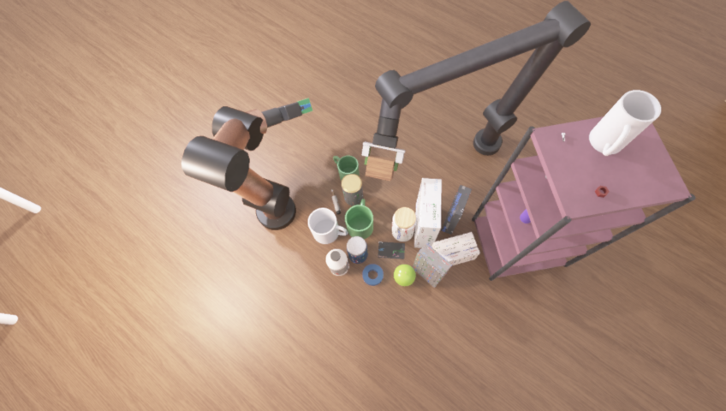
Can you tell how far the bottle at (337, 262) is from the camera? Give it in inches.

46.2 in

How far is the surface at (489, 142) from me, looking through this camera? Give it in inches.

53.9 in

Which has the lower depth value, the surface at (378, 64) or the box at (431, 265)?

the box at (431, 265)

Tell me the distance from the camera to the mug at (360, 221). Give it in inches.

52.6 in

